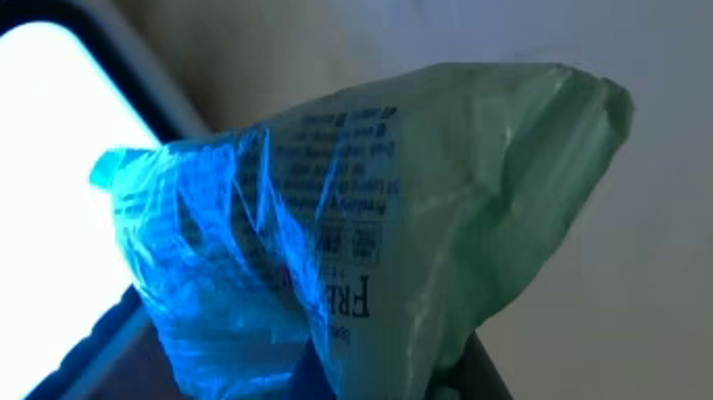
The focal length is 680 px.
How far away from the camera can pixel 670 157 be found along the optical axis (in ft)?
0.604

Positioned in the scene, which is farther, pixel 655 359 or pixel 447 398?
pixel 655 359

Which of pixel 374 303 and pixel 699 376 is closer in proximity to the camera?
pixel 374 303

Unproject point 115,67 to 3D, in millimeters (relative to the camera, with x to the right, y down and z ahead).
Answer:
(-55, -30, 153)

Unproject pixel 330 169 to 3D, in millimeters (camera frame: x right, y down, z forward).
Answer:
(-3, -4, 78)

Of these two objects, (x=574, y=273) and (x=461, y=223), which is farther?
(x=574, y=273)

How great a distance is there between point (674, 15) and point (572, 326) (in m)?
0.123

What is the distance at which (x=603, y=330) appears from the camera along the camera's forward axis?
238 mm

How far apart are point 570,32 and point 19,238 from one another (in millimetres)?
137

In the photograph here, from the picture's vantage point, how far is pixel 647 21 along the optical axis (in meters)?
0.160

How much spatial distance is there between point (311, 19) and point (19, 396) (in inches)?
4.59

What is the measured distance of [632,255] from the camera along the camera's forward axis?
211 mm

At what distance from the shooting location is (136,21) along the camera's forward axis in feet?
0.694

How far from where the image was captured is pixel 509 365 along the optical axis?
0.886ft

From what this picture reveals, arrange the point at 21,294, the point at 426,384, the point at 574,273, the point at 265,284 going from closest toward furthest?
the point at 426,384
the point at 265,284
the point at 21,294
the point at 574,273

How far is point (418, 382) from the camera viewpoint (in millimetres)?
72

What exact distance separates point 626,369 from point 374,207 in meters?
0.207

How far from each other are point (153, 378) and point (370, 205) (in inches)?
8.40

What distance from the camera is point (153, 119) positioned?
162 mm

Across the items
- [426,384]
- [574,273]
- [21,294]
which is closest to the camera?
[426,384]

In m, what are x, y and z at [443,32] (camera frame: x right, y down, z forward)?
(0.023, -0.045, 0.178)

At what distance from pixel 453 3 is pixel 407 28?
0.050 feet

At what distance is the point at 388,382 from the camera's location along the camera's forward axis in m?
0.072
